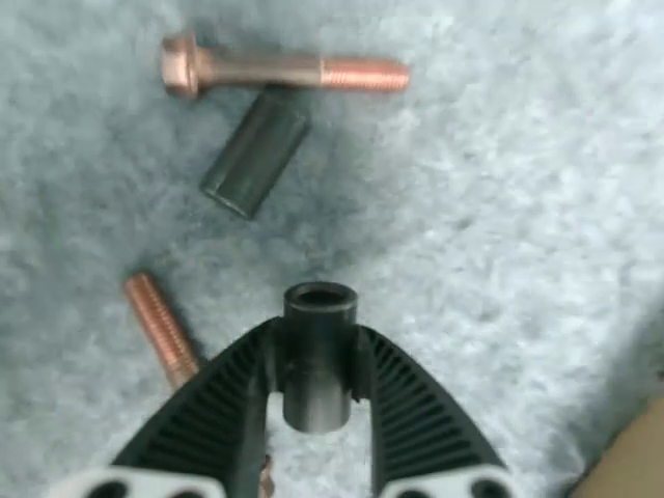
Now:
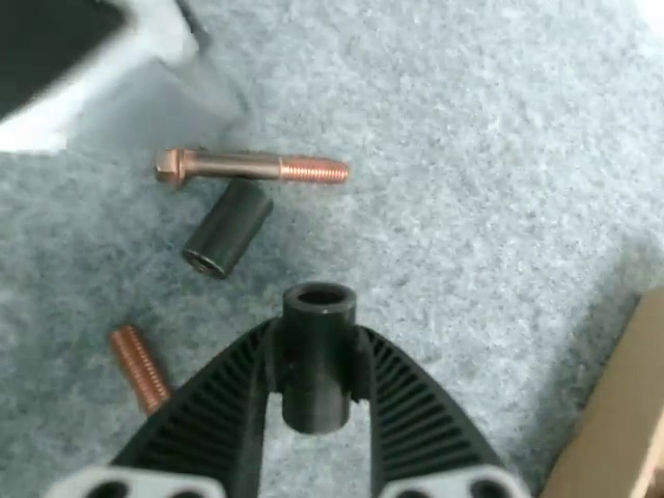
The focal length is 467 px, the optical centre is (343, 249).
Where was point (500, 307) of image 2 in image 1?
[584, 256]
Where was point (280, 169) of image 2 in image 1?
[321, 76]
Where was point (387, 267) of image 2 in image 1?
[448, 204]
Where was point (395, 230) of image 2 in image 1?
[464, 156]
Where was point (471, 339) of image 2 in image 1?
[541, 294]
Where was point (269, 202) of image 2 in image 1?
[304, 124]
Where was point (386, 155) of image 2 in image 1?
[464, 50]
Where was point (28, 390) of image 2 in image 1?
[43, 338]
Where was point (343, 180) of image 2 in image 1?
[403, 88]
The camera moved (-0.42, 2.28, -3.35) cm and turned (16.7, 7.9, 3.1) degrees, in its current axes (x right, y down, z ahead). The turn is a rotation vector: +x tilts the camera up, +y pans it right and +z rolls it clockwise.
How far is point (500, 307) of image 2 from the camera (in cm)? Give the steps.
Match in image 1: (584, 256)
Lens distortion: small
With the camera's turn undone = (584, 256) rotated by (-16.7, -7.9, -3.1) degrees = (519, 381)
Disparity in y = 381 - 307 = 74 px
Pixels from centre = 381 - 249 = 132 px
Depth = (focal length * move down - pixels from centre * move ahead) / disparity = (467 * 2.28 - 132 * (-3.35)) / 74 = (1064.76 - (-442.2)) / 74 = 1506.96 / 74 = 20.4 cm
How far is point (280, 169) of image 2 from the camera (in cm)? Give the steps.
Match in image 1: (321, 76)
Lens distortion: small
With the camera's turn undone = (321, 76) rotated by (-16.7, -7.9, -3.1) degrees = (253, 221)
Disparity in y = 221 - 169 = 52 px
Pixels from centre = 221 - 249 = -28 px
Depth = (focal length * move down - pixels from centre * move ahead) / disparity = (467 * 2.28 - (-28) * (-3.35)) / 52 = (1064.76 - 93.8) / 52 = 970.96 / 52 = 18.7 cm
